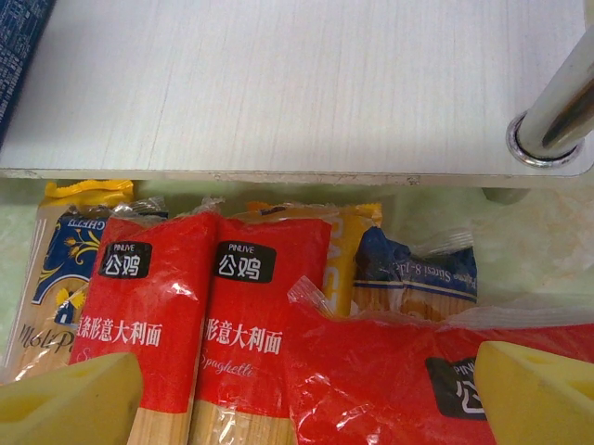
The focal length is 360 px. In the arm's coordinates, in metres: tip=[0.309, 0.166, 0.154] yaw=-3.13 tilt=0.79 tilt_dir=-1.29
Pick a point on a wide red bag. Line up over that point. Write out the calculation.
Wide red bag: pixel (147, 296)
Where the gripper would land: (342, 355)
Gap right in the picture: about -0.106 m
Gap up in the picture: about 0.030 m
Picture right, in the arm's axes = (cos(yaw), sin(yaw)) = (cos(-3.13), sin(-3.13)) = (-1.000, -0.012)
Picture up, in the arm's axes = (-sin(yaw), cos(yaw)) = (0.012, -1.000)
Move = gap right * picture right + gap up * picture up = -0.106 * (-1.000, -0.012) + 0.030 * (0.012, -1.000) = (0.106, -0.029) m
New position = tip + move = (0.309, 0.166) + (0.106, -0.029) = (0.415, 0.137) m
Distance to move = sqrt(0.106^2 + (-0.029)^2) = 0.110 m
Lined up before the move (within 0.02 m)? 0.110 >= 0.02, so no
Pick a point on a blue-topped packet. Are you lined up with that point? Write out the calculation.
Blue-topped packet: pixel (432, 286)
Where the gripper would land: (342, 355)
Gap right in the picture: about 0.041 m
Gap up in the picture: about 0.033 m
Picture right, in the arm's axes = (cos(yaw), sin(yaw)) = (cos(-3.13), sin(-3.13)) = (-1.000, -0.012)
Picture up, in the arm's axes = (-sin(yaw), cos(yaw)) = (0.012, -1.000)
Move = gap right * picture right + gap up * picture up = 0.041 * (-1.000, -0.012) + 0.033 * (0.012, -1.000) = (-0.041, -0.033) m
New position = tip + move = (0.309, 0.166) + (-0.041, -0.033) = (0.268, 0.133) m
Distance to move = sqrt((-0.041)^2 + (-0.033)^2) = 0.053 m
Lined up (within 0.02 m)? 0.053 >= 0.02, so no
